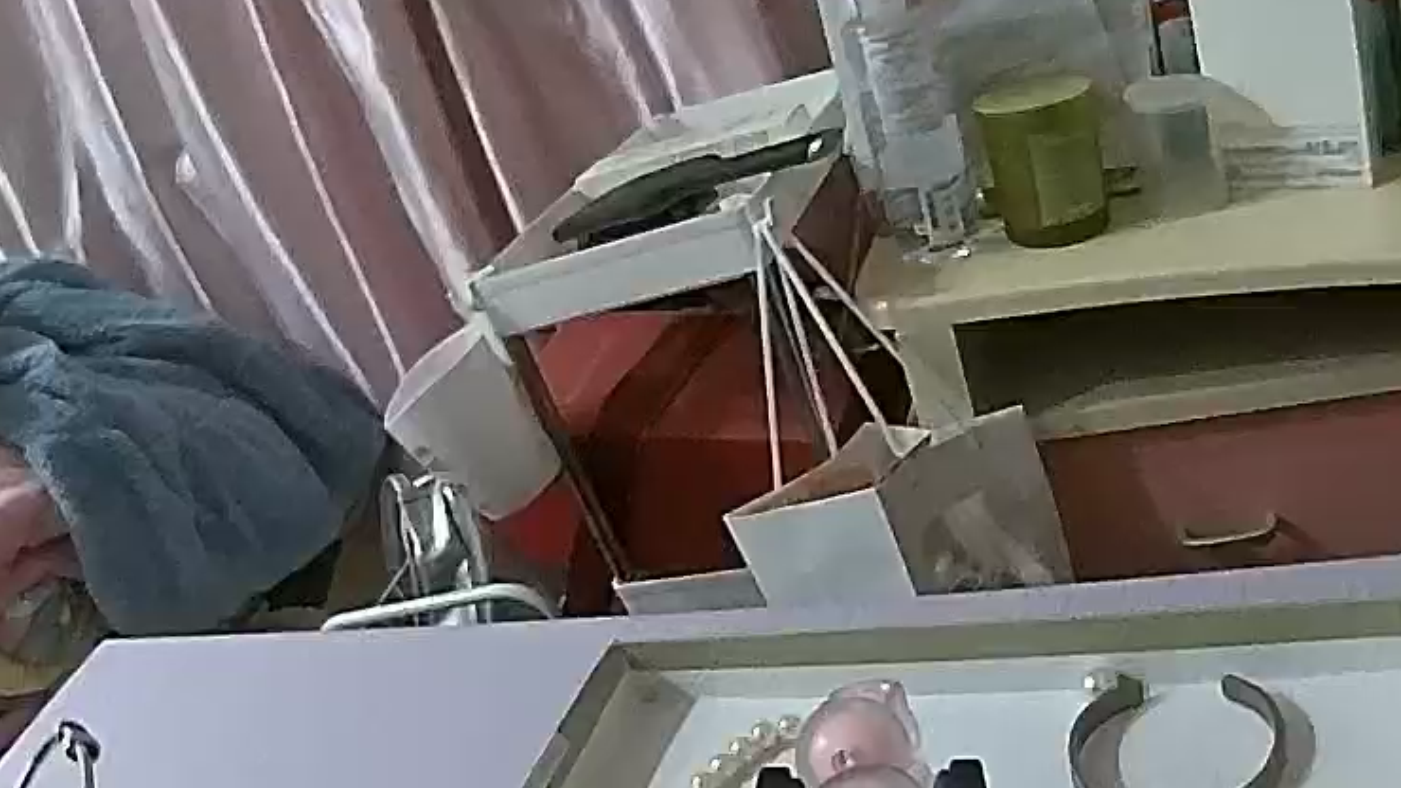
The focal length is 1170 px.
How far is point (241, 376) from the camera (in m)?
1.144
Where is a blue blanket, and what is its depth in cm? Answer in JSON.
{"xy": [205, 463], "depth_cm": 102.4}
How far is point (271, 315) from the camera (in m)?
1.224
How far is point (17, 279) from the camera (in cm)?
102.2
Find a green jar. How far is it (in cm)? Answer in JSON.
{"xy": [1036, 129], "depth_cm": 67.7}
